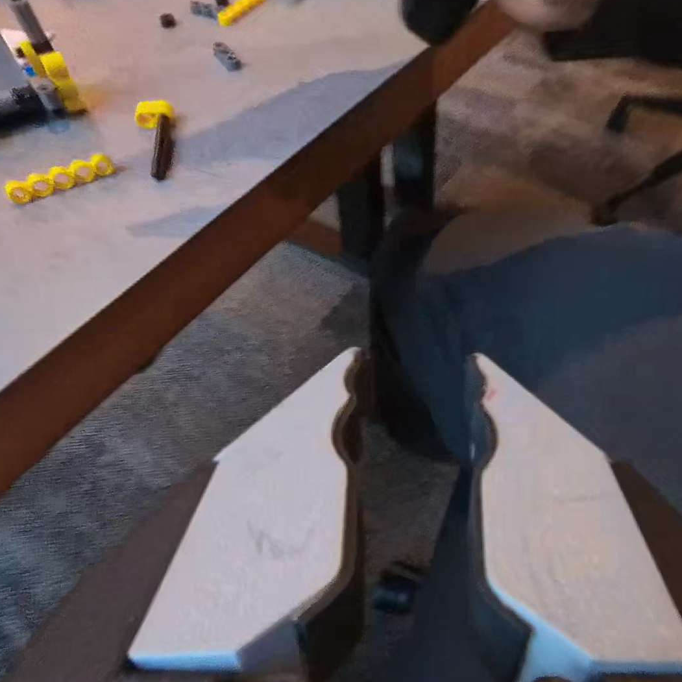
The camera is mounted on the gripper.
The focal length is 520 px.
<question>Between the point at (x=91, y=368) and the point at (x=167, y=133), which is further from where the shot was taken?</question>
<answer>The point at (x=167, y=133), it's more distant.</answer>
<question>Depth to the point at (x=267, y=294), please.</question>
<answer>It's 115.4 cm away.</answer>
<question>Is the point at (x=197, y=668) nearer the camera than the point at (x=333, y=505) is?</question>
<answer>Yes</answer>
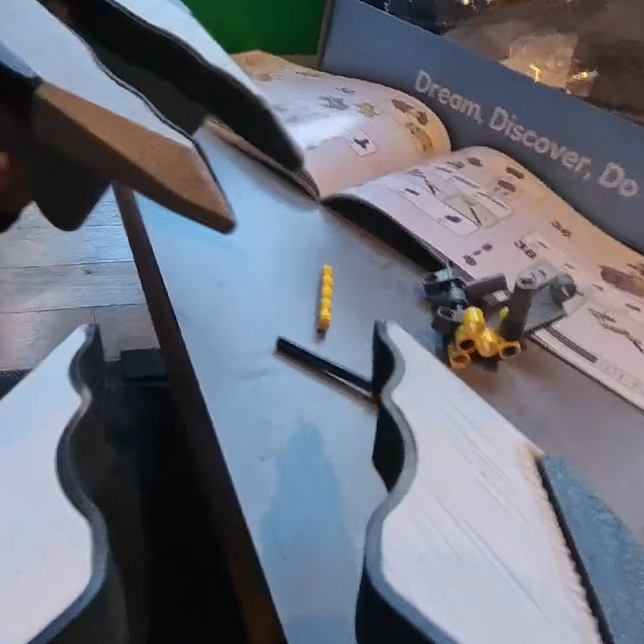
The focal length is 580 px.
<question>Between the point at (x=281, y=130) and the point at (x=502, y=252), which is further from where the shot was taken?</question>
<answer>The point at (x=502, y=252), it's more distant.</answer>
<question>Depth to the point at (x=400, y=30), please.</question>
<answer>It's 40.3 cm away.</answer>
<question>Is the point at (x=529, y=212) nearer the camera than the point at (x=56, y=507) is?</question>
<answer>No</answer>
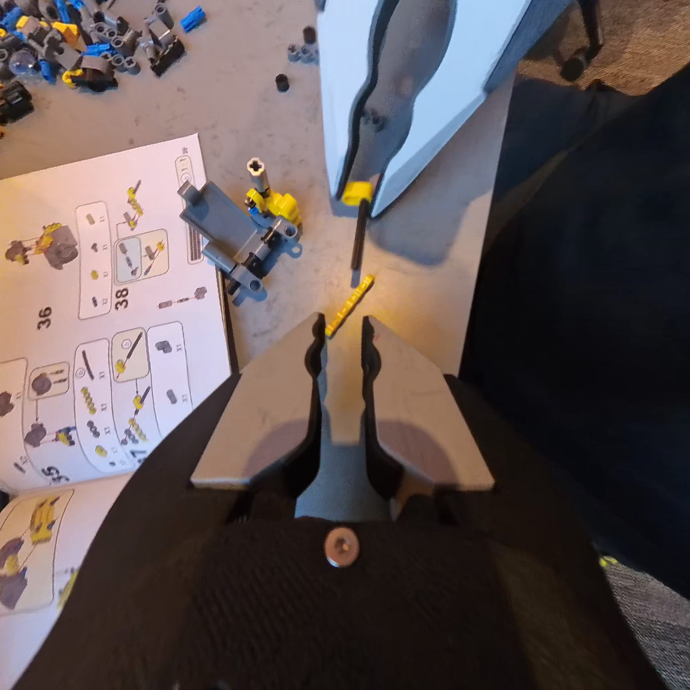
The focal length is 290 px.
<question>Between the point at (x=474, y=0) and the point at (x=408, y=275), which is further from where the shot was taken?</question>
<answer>The point at (x=408, y=275), it's more distant.</answer>
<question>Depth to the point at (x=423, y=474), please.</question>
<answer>It's 6.5 cm away.</answer>
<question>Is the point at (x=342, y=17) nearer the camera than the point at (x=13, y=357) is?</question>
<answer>Yes</answer>
